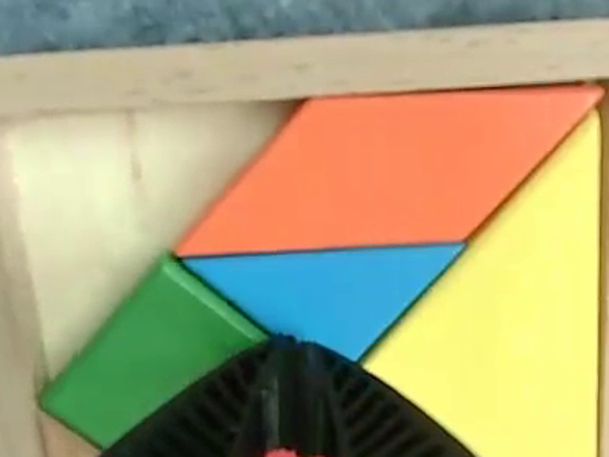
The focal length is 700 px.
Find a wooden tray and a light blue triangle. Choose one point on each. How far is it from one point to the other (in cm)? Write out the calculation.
Wooden tray: pixel (297, 56), depth ≈ 11.0 cm
Light blue triangle: pixel (327, 293), depth ≈ 12.0 cm
Offset in the image plane ≈ 3.8 cm
Depth offset = 12.0 − 11.0 = 1.0 cm
Total distance = √(offset in the image plane² + depth offset²) = √(3.8² + 1.0²) = 3.9 cm
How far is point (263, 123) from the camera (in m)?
0.12
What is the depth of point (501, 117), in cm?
11.5
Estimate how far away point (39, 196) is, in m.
0.12
